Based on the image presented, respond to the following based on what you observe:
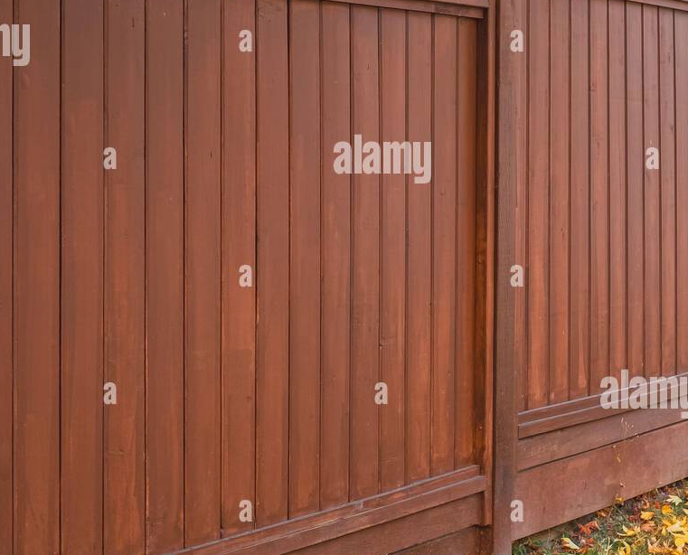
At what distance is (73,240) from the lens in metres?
3.25

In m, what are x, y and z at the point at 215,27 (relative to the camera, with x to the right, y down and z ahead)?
(-0.36, -0.71, 3.56)

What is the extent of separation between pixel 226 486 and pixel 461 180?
4.72ft

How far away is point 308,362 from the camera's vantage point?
394 cm

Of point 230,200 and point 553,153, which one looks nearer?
point 230,200

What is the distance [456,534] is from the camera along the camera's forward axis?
14.9 feet

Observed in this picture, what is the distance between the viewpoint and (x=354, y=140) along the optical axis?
405 centimetres

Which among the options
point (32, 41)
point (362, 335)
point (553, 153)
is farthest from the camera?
point (553, 153)

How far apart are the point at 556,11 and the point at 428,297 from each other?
1.34m

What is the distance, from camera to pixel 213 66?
11.7 ft

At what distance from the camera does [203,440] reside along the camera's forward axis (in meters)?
3.62

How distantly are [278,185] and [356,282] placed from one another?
0.47m

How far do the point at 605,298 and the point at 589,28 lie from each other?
111 centimetres

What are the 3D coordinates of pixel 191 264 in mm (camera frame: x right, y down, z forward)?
(-426, -37, 3550)

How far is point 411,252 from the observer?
169 inches

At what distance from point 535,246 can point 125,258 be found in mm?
1951

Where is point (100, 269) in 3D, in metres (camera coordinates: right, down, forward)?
(-0.63, -0.02, 3.32)

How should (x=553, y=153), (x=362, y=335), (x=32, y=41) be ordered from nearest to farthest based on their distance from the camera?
(x=32, y=41), (x=362, y=335), (x=553, y=153)

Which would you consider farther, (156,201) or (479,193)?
(479,193)

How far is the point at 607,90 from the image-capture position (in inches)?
205

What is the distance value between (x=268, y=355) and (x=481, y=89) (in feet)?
4.45

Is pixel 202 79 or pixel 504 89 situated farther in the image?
pixel 504 89

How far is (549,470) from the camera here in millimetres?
4958
